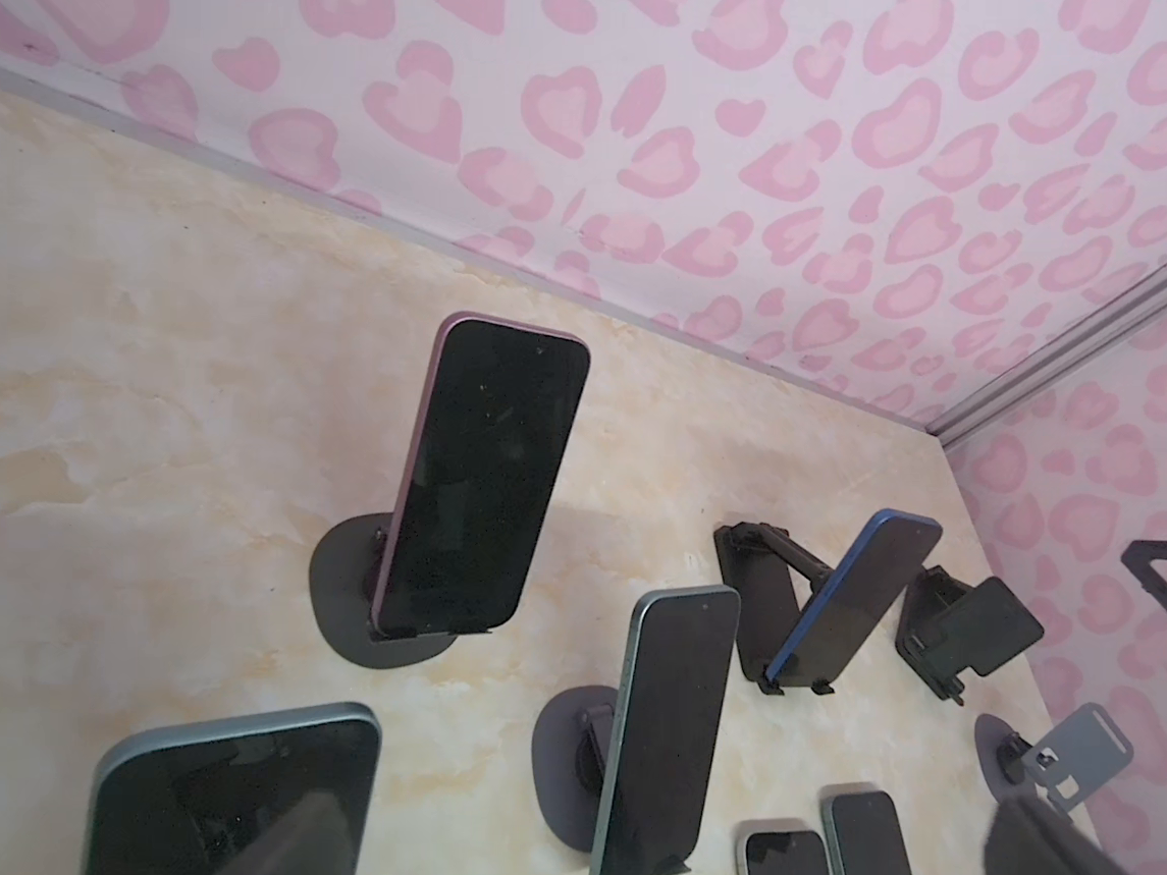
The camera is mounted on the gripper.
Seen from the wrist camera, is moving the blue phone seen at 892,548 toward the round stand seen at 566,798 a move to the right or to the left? left
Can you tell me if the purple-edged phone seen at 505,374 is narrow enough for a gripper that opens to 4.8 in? yes
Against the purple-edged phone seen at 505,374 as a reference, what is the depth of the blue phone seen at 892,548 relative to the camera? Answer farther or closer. farther
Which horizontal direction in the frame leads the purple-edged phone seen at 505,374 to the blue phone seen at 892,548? right
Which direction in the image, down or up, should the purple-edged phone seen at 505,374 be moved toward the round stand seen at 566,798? down
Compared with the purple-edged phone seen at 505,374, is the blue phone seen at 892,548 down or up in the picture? down
